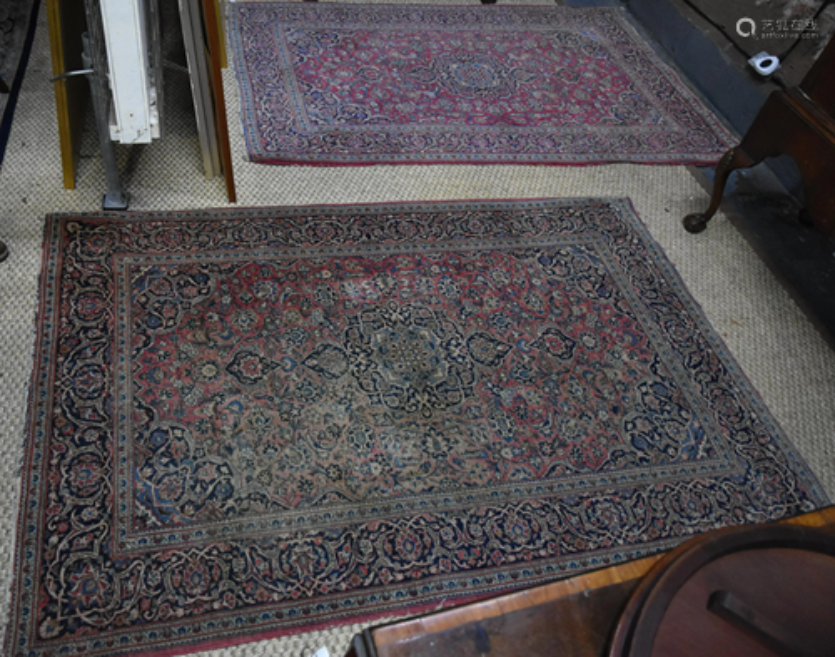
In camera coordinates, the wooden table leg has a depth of 2.50 meters.
